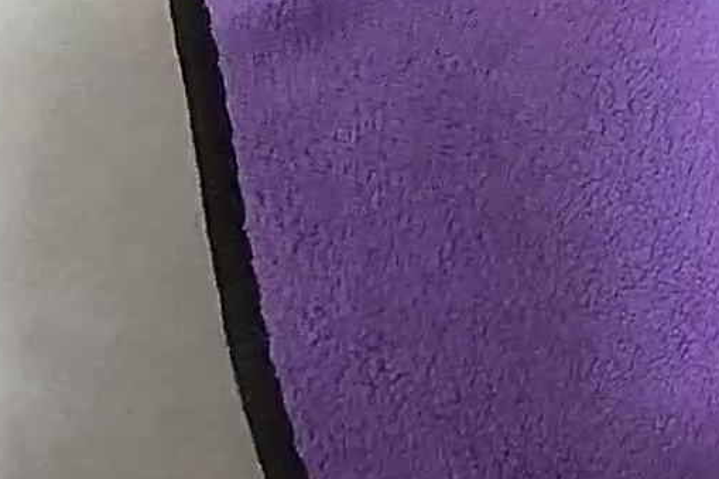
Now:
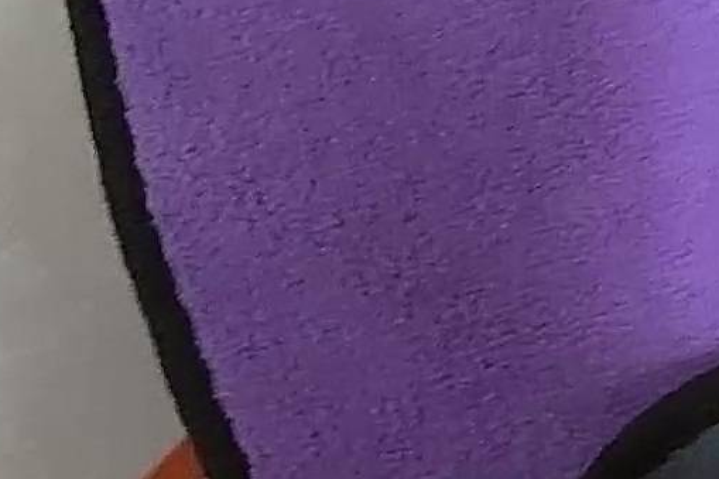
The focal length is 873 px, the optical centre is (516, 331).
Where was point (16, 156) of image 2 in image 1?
[134, 284]
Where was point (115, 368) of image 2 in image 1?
out of view
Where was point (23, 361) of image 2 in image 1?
out of view
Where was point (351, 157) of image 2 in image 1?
[469, 332]
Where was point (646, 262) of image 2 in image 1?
out of view
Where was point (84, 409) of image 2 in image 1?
out of view
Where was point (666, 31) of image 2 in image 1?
out of view
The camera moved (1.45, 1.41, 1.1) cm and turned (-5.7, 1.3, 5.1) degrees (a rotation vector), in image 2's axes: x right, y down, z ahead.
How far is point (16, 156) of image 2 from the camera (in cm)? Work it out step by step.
Match in image 1: (134, 284)
Lens distortion: too large to triangulate
Estimated depth ≈ 13.3 cm
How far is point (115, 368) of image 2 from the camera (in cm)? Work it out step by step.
Match in image 1: out of view, so can't triangulate
Estimated depth ≈ 13.2 cm
